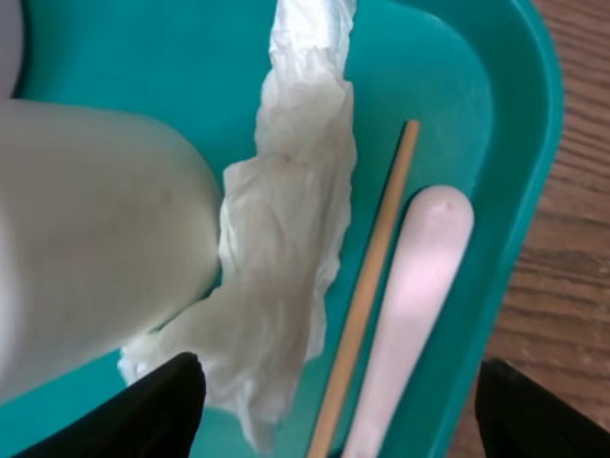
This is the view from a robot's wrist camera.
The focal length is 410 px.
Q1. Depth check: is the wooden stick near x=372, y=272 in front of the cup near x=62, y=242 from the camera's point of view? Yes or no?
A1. no

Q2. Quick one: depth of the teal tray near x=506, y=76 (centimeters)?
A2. 12.1

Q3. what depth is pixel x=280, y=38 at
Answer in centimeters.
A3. 12.7

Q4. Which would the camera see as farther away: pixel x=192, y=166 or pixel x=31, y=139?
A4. pixel x=192, y=166

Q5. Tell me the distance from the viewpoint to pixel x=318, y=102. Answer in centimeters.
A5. 11.9

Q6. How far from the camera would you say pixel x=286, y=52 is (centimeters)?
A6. 12.6

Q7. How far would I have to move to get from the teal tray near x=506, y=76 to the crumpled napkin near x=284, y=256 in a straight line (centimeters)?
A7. 8.7

